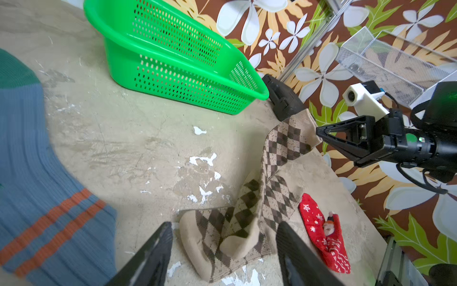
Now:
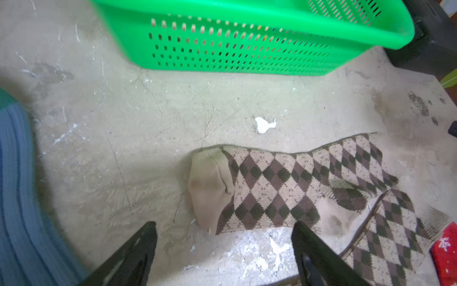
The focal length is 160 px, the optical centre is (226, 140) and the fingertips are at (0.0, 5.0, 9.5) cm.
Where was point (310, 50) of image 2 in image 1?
[225, 95]
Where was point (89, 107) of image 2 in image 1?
[84, 98]
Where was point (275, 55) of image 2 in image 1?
[205, 94]
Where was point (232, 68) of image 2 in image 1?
[180, 98]
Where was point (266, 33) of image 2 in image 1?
[201, 81]
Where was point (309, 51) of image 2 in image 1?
[224, 96]
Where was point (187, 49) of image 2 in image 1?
[156, 80]
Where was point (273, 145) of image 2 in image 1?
[204, 141]
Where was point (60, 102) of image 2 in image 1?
[64, 91]
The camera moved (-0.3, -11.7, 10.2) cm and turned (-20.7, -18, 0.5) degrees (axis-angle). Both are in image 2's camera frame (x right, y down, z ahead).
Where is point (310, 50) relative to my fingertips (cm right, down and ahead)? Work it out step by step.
In image 1: (225, 95)
Lens distortion: small
Corrected for the turn = (225, 95) rotated by (20.7, 18, -0.5) degrees = (282, 16)
Disparity in y = 16 - 50 = -34 px
Pixels from centre = 16 - 140 = -124 px
Depth = (focal length * move down - pixels from centre * move ahead) / disparity = (160 * (-11.7) - (-124) * 10.2) / (-34) = (-1872 - (-1264.8)) / (-34) = -607.2 / (-34) = 17.9 cm
Right of the camera ≈ 9.4 cm
Down from the camera ≈ -9.4 cm
From the fingertips = (right, down, depth) - fingertips = (9.4, -9.4, 17.9) - (0.0, 5.0, 9.5) = (9.4, -14.4, 8.4) cm
Between the fingers? no
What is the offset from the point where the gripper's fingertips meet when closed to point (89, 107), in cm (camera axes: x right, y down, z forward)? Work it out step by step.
In image 1: (84, 98)
Lens distortion: small
Corrected for the turn = (84, 98) rotated by (20.7, 18, -0.5) degrees = (142, 44)
Disparity in y = 44 - 107 = -63 px
Pixels from centre = 44 - 140 = -96 px
Depth = (focal length * move down - pixels from centre * move ahead) / disparity = (160 * (-11.7) - (-96) * 10.2) / (-63) = (-1872 - (-979.2)) / (-63) = -892.8 / (-63) = 14.2 cm
Right of the camera ≈ -12.2 cm
Down from the camera ≈ -2.7 cm
From the fingertips = (right, down, depth) - fingertips = (-12.2, -2.7, 14.2) - (0.0, 5.0, 9.5) = (-12.2, -7.7, 4.7) cm
Between the fingers? no
